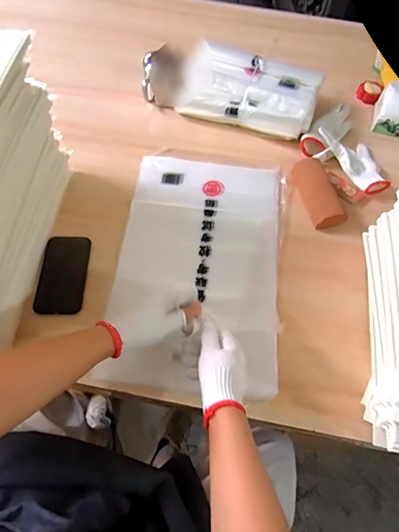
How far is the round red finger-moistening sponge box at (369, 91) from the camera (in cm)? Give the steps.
Opposite edges: (378, 81), (363, 103)
Actual size parallel to the image plane ~ 6.8 cm
Size in the image = sqrt((378 - 363)**2 + (103 - 81)**2) = 27 px
Focal length ~ 380 px
Depth = focal length * actual size / size in the image = 380 * 6.8 / 27 = 95.7 cm
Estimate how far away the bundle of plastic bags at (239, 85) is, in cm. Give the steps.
Opposite edges: (173, 72), (315, 107)
Actual size parallel to the image plane ~ 33.2 cm
Size in the image = sqrt((315 - 173)**2 + (107 - 72)**2) = 146 px
Depth = focal length * actual size / size in the image = 380 * 33.2 / 146 = 86.4 cm
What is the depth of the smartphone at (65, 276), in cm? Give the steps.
Opposite edges: (68, 237), (55, 315)
Actual size parallel to the image plane ~ 14.0 cm
Size in the image = sqrt((68 - 55)**2 + (315 - 237)**2) = 79 px
Depth = focal length * actual size / size in the image = 380 * 14.0 / 79 = 67.3 cm
